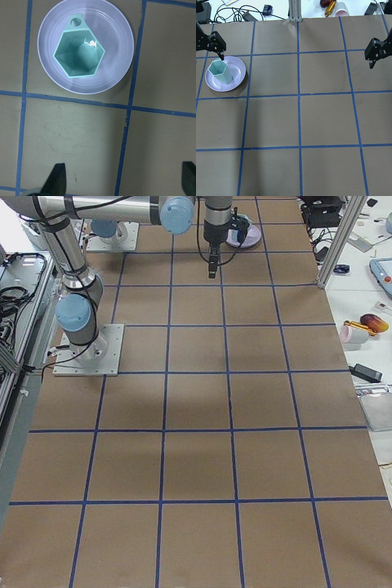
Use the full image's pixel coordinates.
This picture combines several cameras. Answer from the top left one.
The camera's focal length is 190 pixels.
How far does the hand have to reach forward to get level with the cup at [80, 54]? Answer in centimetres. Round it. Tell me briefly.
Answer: Estimated 27 cm.
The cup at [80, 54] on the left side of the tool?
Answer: Yes.
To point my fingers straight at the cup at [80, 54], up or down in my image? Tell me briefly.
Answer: I'd say up.
